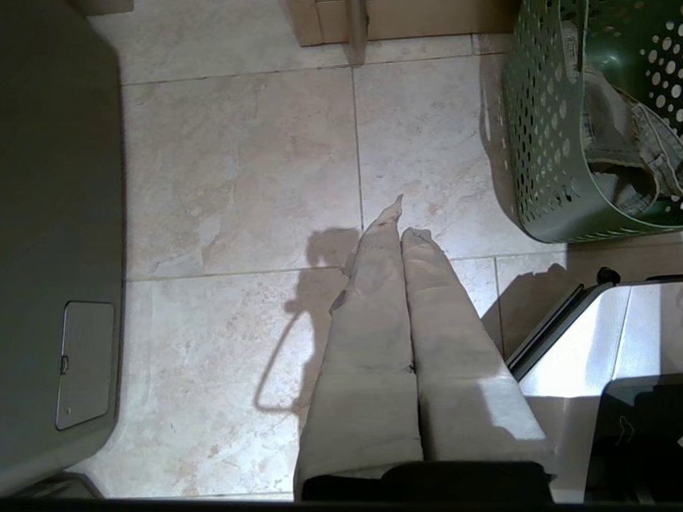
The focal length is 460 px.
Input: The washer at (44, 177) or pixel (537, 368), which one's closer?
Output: pixel (537, 368)
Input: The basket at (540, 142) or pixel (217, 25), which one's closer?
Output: basket at (540, 142)
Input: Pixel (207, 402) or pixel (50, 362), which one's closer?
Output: pixel (50, 362)
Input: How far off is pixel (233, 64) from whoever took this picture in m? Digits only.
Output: 0.805
